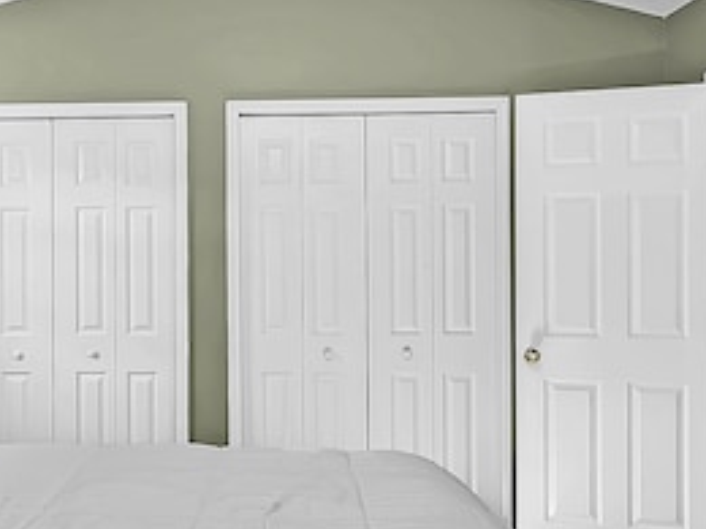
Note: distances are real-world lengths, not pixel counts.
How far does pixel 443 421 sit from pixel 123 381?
1.48m

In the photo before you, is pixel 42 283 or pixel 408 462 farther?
pixel 42 283

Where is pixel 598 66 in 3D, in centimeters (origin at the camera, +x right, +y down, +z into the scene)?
(108, -87, 500)

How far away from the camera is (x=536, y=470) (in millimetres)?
4709

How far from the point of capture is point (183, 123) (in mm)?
4843

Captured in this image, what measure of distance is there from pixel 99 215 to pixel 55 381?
2.61 feet

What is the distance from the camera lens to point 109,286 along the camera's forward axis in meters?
4.79

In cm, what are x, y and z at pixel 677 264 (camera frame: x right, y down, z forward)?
(131, 1, 453)

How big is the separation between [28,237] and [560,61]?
254 centimetres

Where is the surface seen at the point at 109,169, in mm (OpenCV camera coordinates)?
(-1121, -437, 4816)

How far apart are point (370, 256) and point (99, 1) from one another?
5.61 ft

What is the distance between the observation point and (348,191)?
4845mm

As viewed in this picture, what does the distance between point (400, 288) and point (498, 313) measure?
17.5 inches

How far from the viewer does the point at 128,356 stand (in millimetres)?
4786

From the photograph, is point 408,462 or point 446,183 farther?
point 446,183

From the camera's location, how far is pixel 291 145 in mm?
4858

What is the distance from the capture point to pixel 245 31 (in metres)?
4.90

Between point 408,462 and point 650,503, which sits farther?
point 650,503

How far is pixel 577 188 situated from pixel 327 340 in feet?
4.11

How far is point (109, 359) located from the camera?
4785 mm

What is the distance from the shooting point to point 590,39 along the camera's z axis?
5.00 m
